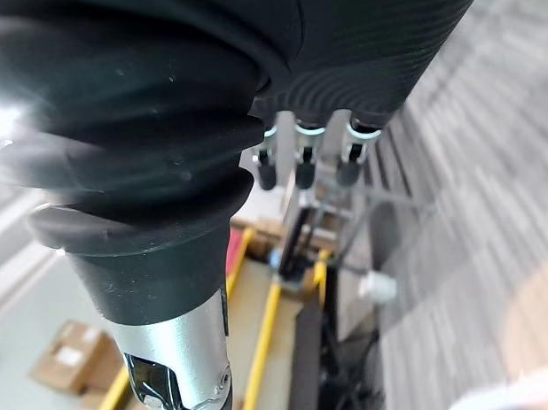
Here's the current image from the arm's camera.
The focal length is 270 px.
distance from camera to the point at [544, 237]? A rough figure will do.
72 cm
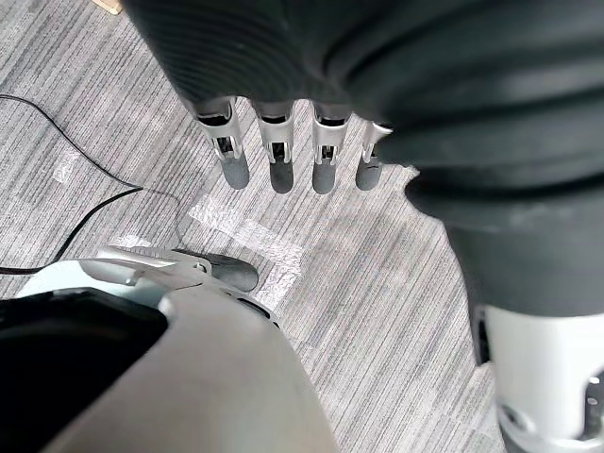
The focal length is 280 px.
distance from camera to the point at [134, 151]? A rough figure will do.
54 cm
